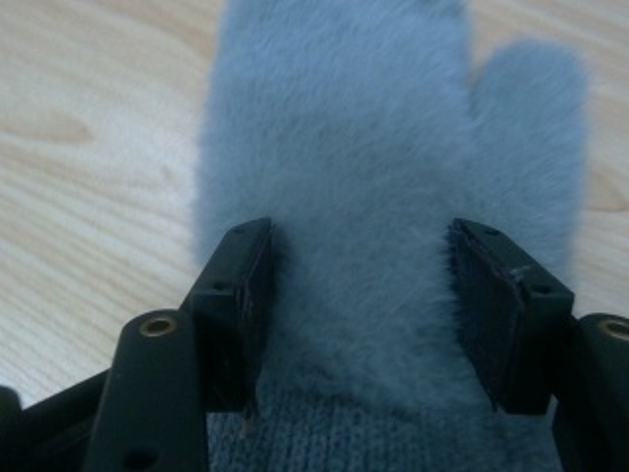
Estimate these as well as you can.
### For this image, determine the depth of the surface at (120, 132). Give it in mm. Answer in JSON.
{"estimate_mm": 144}

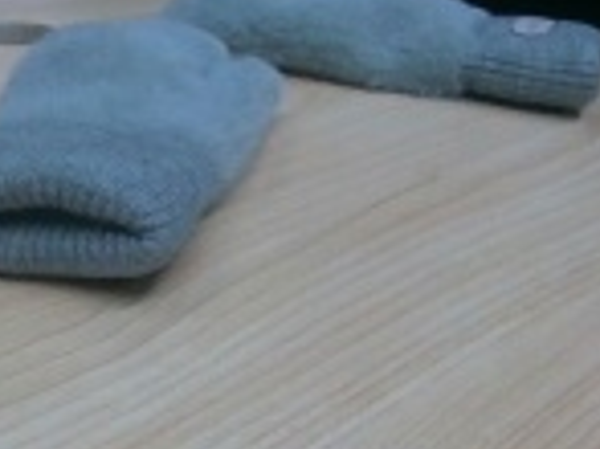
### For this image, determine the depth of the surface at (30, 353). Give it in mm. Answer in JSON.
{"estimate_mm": 220}

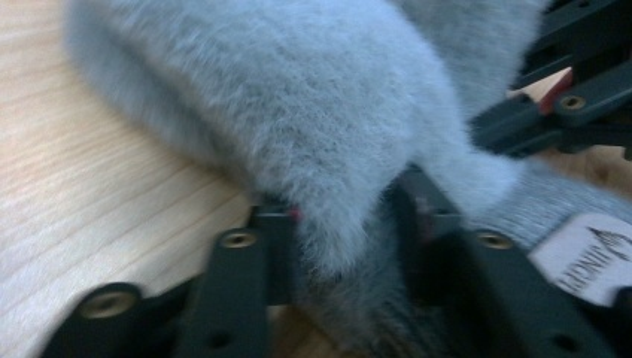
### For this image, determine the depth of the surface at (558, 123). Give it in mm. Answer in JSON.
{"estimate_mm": 85}

